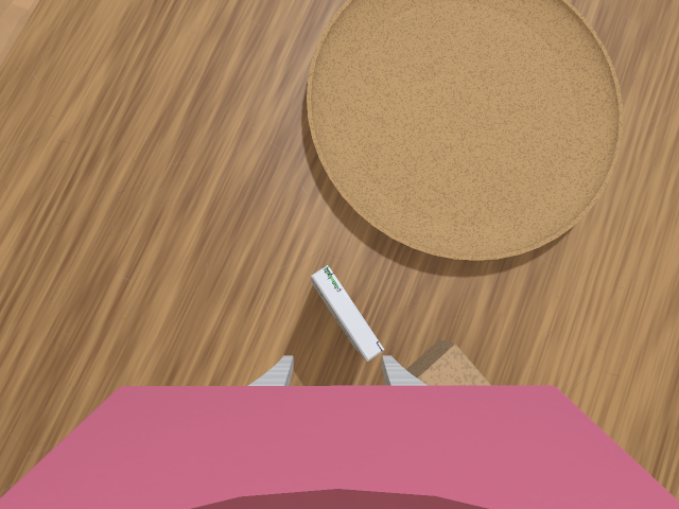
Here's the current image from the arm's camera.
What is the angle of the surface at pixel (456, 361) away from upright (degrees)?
90°.
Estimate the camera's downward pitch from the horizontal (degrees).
82°.
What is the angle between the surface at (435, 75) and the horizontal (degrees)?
0°.
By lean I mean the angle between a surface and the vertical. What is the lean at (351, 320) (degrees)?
89°.
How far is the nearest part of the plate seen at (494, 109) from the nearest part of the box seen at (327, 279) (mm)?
37 mm.
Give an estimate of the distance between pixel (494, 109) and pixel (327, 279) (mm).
161 mm.
